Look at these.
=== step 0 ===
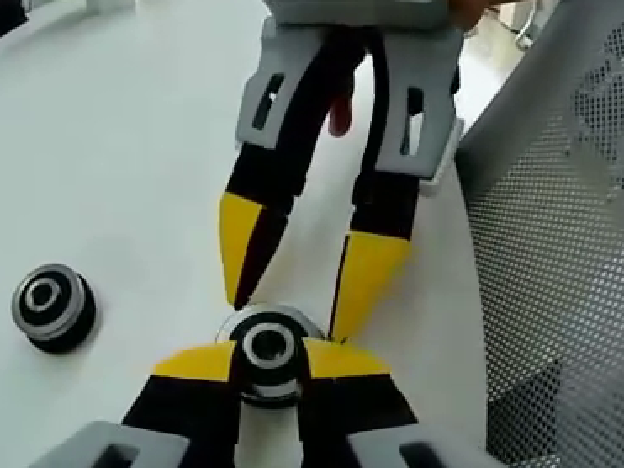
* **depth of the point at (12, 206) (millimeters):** 188
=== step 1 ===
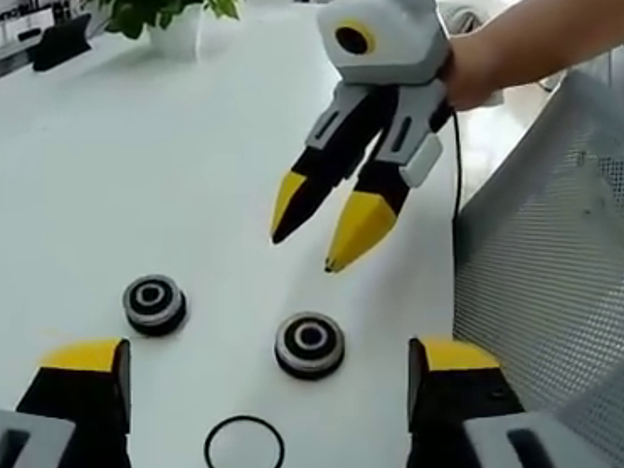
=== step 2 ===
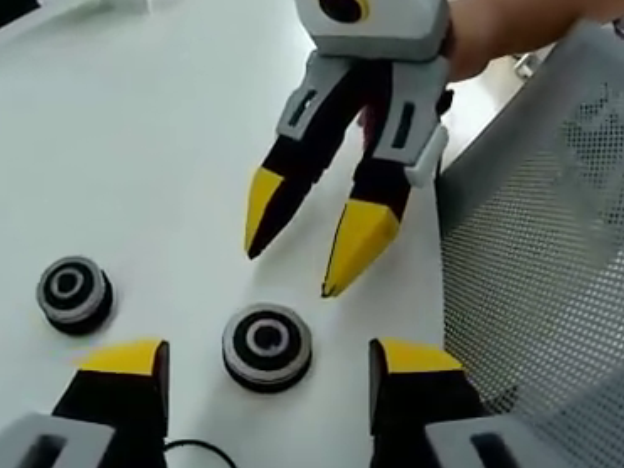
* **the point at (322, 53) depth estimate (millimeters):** 195
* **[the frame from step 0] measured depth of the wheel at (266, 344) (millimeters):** 133
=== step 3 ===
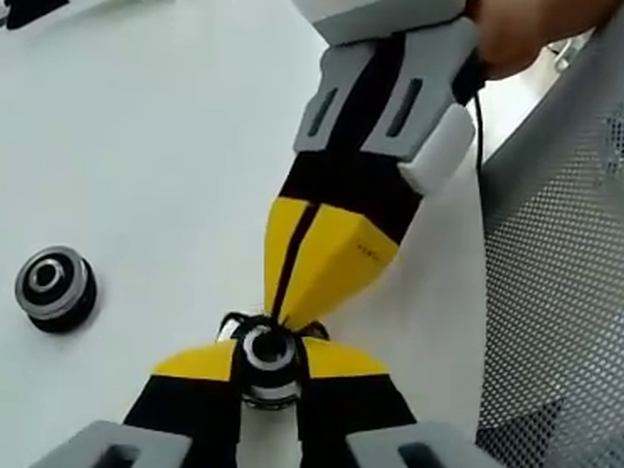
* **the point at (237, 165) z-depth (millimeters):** 224
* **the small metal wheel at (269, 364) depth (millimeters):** 124
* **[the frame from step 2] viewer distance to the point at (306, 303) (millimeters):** 197
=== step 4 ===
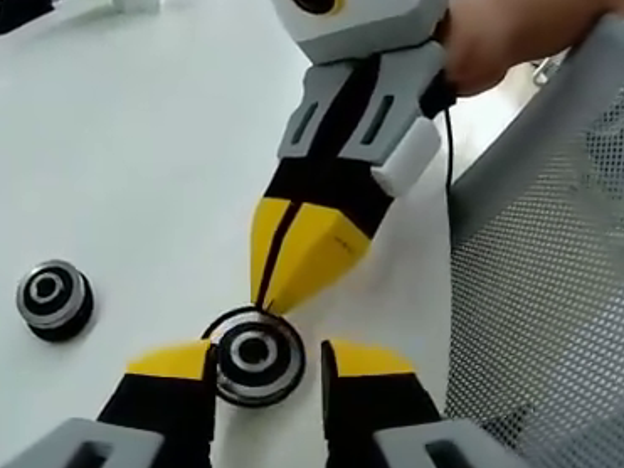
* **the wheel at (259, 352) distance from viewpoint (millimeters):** 143
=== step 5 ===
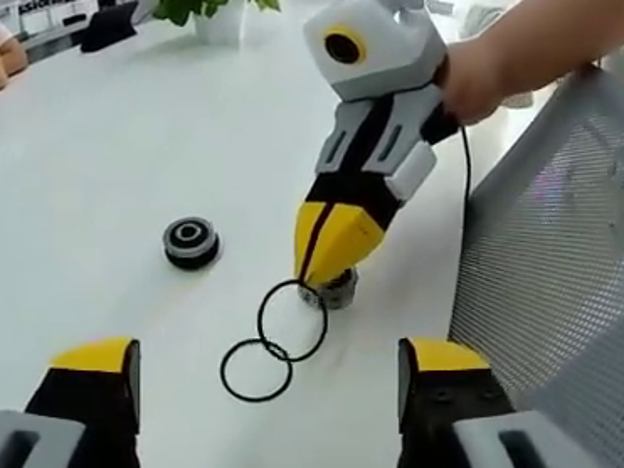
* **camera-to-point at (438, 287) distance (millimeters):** 265
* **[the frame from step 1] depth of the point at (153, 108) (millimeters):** 490
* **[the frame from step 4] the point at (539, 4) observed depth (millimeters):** 158
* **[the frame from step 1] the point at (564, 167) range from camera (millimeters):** 233
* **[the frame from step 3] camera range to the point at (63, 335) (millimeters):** 137
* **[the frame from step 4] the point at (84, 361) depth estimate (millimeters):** 143
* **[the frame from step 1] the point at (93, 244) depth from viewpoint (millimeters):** 273
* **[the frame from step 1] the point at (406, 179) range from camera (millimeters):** 194
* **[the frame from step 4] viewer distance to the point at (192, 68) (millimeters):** 374
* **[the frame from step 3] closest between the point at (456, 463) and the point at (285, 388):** point at (456, 463)
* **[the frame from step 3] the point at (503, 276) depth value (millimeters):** 190
